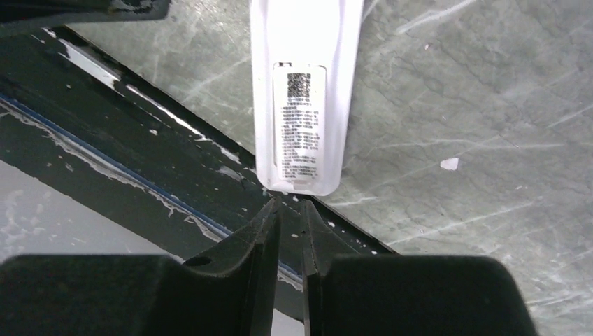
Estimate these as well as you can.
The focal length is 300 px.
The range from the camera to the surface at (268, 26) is 129 mm.
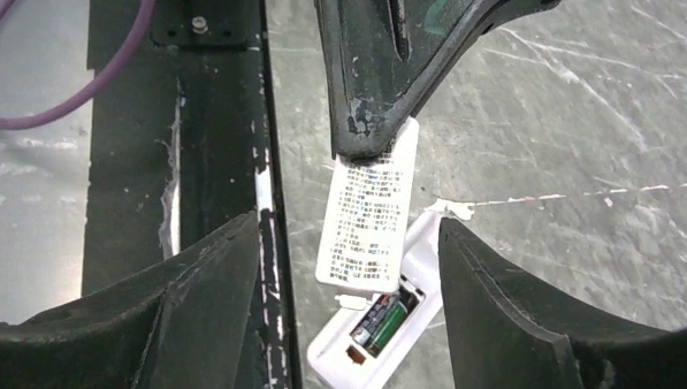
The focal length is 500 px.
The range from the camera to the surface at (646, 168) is 407 mm.
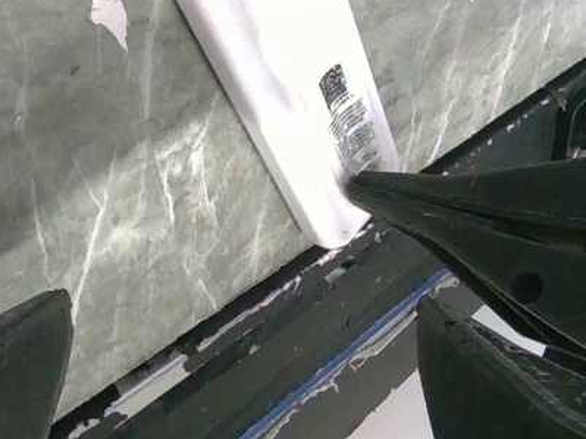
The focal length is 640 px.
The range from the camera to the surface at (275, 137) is 200 mm.
